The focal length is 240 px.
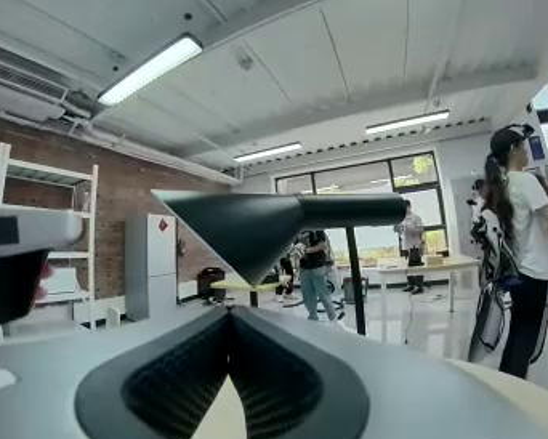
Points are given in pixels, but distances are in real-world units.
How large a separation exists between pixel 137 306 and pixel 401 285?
3730 millimetres

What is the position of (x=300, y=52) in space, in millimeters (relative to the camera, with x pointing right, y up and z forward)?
(259, 1362, 1737)

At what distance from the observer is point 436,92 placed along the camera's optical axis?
2.214m

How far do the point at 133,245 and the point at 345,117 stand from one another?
288.9 centimetres

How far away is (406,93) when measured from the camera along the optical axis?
7.657 feet

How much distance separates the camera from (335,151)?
4162 millimetres

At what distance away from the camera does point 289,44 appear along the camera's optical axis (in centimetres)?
163.4

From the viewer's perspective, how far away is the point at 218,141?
3283 millimetres

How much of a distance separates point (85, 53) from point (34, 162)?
1.273 m

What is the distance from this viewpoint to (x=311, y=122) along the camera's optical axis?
108.65 inches

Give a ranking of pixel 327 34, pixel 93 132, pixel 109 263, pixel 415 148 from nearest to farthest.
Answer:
pixel 327 34
pixel 93 132
pixel 109 263
pixel 415 148

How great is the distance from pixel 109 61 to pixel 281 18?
1.411 m

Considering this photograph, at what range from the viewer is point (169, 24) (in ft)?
4.055

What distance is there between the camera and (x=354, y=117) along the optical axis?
8.754 feet

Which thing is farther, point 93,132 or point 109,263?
point 109,263

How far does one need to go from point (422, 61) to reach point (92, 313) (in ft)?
12.414

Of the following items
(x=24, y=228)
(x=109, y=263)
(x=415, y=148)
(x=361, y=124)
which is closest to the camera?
(x=24, y=228)

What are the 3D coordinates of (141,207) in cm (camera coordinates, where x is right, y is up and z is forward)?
(-175.4, 13.4, 292.9)

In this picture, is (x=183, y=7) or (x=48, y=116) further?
(x=48, y=116)

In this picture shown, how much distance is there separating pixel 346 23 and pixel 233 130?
6.652 feet

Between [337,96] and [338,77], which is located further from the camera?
[337,96]

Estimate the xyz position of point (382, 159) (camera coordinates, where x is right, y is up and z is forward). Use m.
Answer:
(1.875, 0.991, 4.008)

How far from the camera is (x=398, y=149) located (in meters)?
3.846
